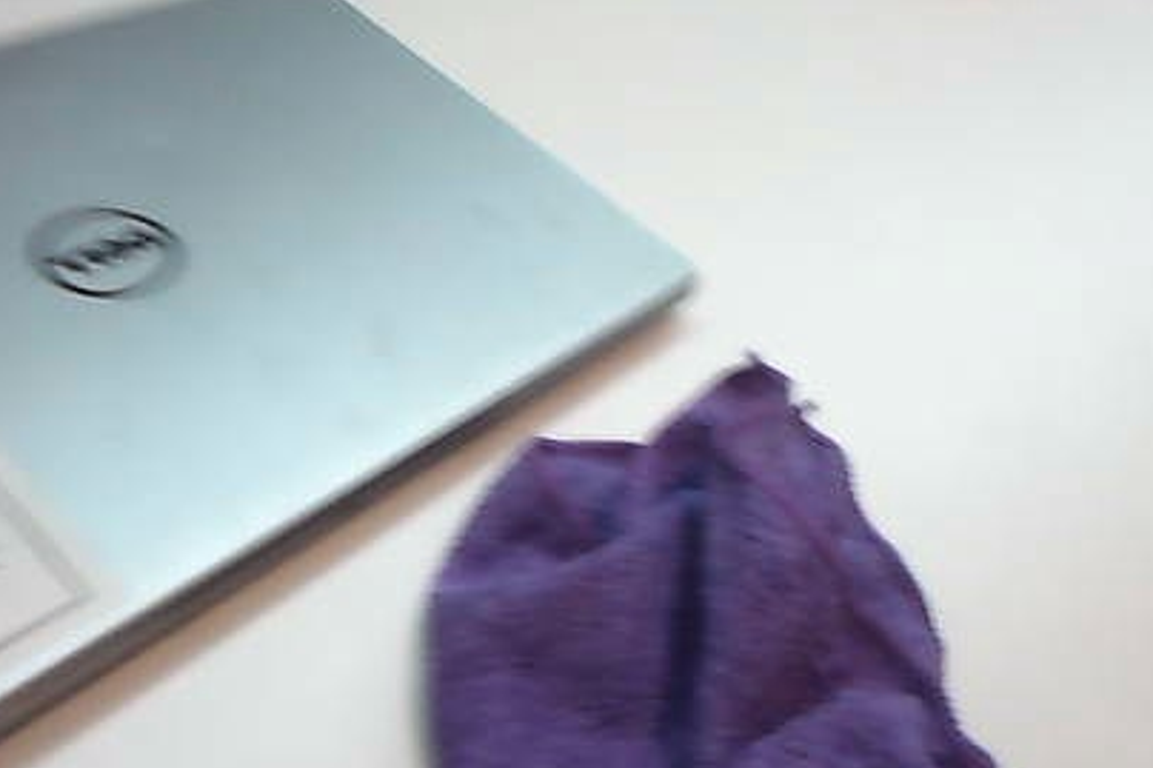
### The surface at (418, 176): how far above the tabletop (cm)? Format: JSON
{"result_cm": 1.8}

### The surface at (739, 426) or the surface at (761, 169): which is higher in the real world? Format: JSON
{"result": "surface at (739, 426)"}

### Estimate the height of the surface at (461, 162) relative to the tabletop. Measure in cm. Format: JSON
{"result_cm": 1.8}

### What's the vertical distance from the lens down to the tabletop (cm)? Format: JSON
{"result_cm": 29.5}

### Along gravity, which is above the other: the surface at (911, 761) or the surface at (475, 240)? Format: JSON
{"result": "surface at (911, 761)"}

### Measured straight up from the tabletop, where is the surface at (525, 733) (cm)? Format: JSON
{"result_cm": 1.5}

